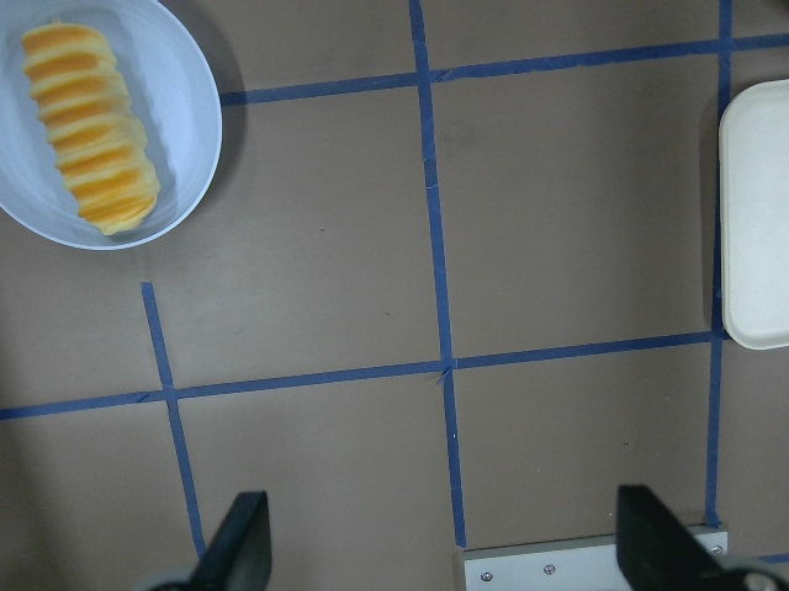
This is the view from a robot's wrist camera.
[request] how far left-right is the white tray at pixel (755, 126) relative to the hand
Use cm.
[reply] Right 27.4 cm.
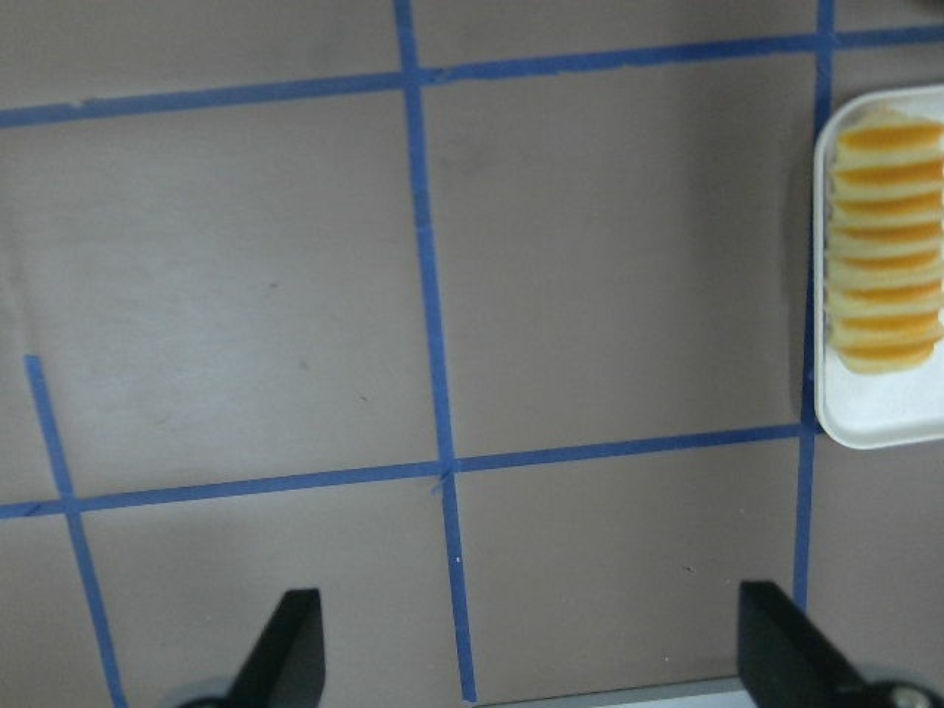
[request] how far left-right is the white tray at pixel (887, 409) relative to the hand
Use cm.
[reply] Right 25.7 cm.
